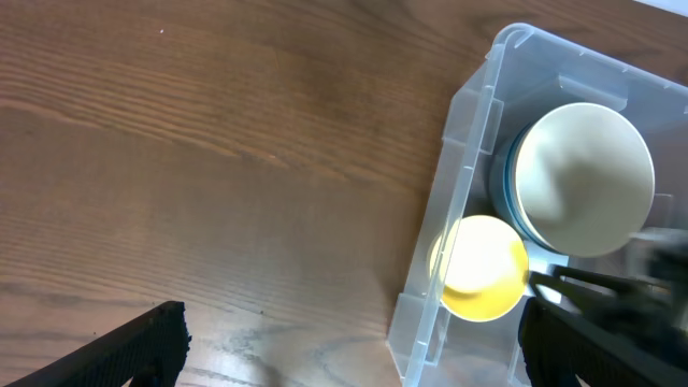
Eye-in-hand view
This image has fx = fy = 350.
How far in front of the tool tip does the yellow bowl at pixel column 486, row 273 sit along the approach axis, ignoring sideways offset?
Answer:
~27.3 centimeters
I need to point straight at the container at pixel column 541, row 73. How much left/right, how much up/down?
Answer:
21.9 centimeters to the right / 2.3 centimeters up
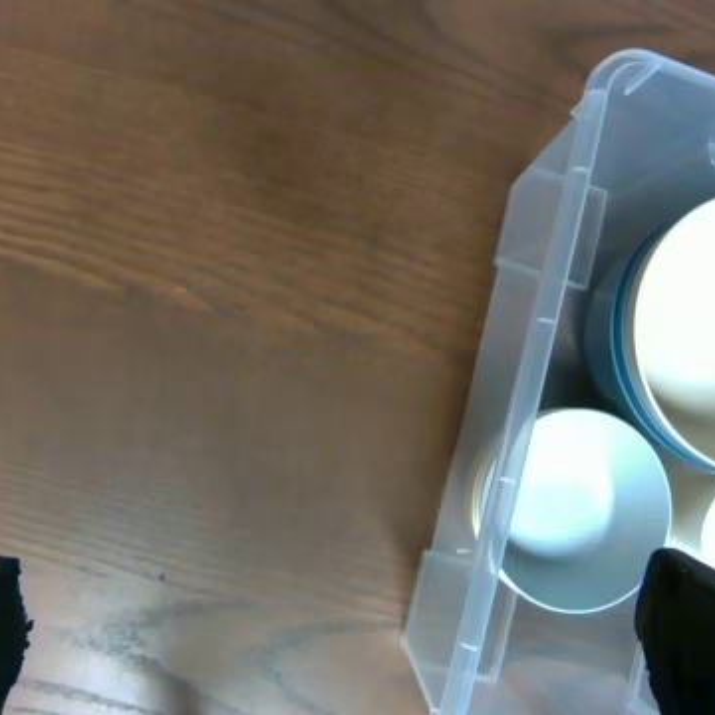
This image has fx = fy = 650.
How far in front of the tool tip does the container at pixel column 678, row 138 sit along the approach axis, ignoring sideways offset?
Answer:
~33.7 centimeters
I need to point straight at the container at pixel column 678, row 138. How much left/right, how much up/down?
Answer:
22.0 centimeters to the right / 2.2 centimeters up
